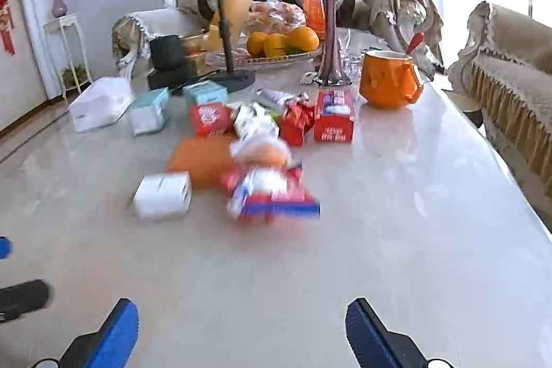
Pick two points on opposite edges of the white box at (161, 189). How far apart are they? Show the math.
Actual size ≈ 4.1 cm
Endpoints: (160, 173), (164, 217)
Size in the image = √((164 - 160)² + (217 - 173)²) = 44 px
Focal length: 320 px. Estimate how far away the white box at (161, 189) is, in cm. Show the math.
Distance from the camera = focal length × actual size / size in the image = 320 × 4.1 / 44 = 29.8 cm
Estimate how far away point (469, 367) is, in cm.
13.8
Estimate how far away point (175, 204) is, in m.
0.282
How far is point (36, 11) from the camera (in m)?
2.415
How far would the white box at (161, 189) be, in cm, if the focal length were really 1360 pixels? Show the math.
Distance from the camera = focal length × actual size / size in the image = 1360 × 4.1 / 44 = 126.7 cm
